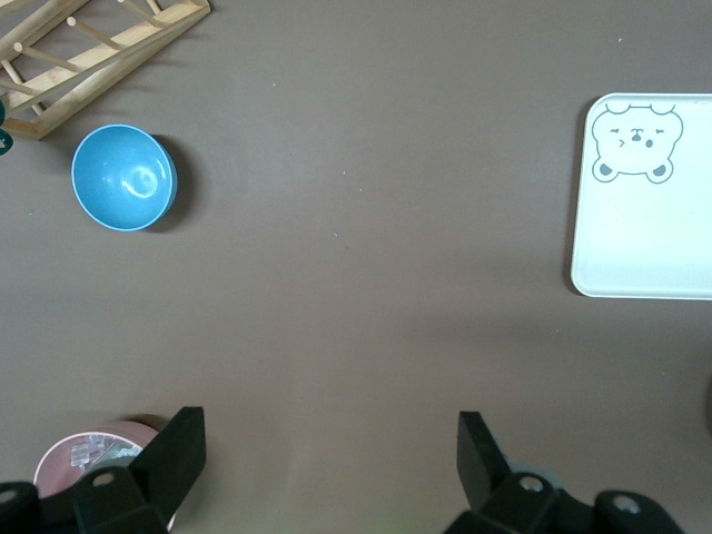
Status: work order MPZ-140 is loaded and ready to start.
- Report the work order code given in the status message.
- The work order code is MPZ-140.
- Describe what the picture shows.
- A robot gripper's black fingers are over a grey surface holding a blue bowl, a wooden rack with pegs, a pale tray with a bear drawing and a pink container with clear pieces inside.
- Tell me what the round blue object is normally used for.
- Holding food
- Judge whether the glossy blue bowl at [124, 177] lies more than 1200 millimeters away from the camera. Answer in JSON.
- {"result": false}
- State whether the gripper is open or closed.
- Open
